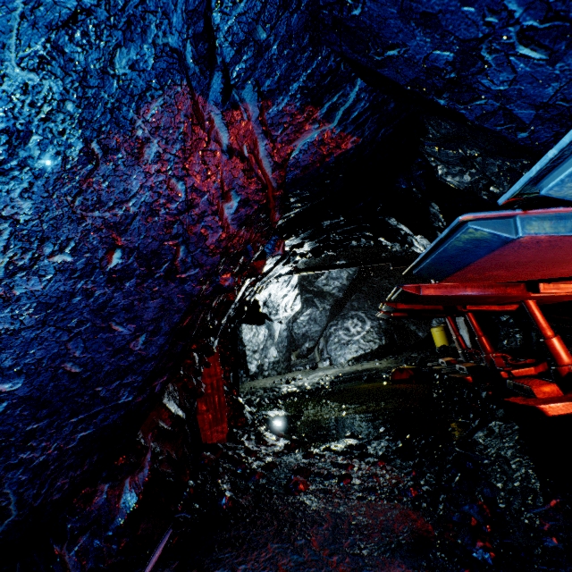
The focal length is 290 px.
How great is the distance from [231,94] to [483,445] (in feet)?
15.7

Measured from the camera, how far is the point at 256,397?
1052 cm

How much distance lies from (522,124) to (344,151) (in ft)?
4.15

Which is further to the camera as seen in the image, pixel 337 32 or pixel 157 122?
pixel 157 122

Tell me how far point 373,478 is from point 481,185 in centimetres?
355

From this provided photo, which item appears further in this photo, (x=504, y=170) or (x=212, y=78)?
(x=504, y=170)

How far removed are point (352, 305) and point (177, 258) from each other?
53.0 feet

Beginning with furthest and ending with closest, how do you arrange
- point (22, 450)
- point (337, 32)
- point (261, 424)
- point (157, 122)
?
point (261, 424) → point (22, 450) → point (157, 122) → point (337, 32)

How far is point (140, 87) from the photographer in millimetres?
1273

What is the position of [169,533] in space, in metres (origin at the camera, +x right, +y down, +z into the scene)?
(-1.23, 2.61, 3.02)

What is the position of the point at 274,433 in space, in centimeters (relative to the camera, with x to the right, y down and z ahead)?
(-23, 306, 595)

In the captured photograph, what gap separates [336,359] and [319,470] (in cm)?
1233

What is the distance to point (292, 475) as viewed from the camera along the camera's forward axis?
3.54 meters

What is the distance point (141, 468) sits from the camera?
2959 millimetres

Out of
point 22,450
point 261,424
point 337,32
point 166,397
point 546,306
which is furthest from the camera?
point 546,306

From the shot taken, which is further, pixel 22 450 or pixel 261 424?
pixel 261 424

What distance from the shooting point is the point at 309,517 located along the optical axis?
9.45 ft

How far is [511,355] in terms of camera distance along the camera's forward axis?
361 inches

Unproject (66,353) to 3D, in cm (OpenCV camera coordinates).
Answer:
(-134, 41, 175)

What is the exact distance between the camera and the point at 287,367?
15.7m

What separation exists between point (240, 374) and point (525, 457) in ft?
37.6

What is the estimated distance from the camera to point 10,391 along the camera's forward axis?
1.66 meters

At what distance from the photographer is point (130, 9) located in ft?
3.74
